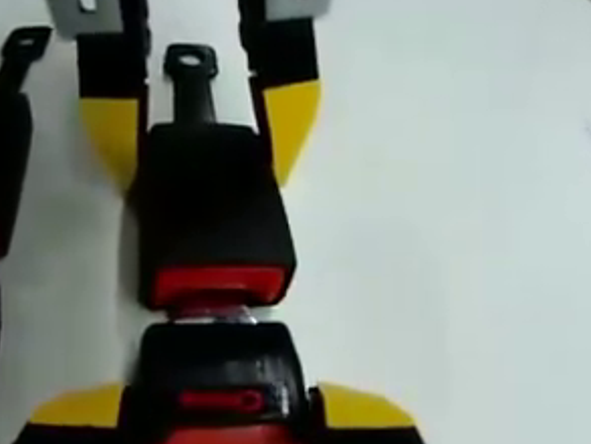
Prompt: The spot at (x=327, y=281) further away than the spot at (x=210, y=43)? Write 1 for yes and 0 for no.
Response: 0

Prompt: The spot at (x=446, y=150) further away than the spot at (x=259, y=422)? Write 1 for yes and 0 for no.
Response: 1

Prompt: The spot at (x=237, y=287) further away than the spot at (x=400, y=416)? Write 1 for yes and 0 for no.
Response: 1

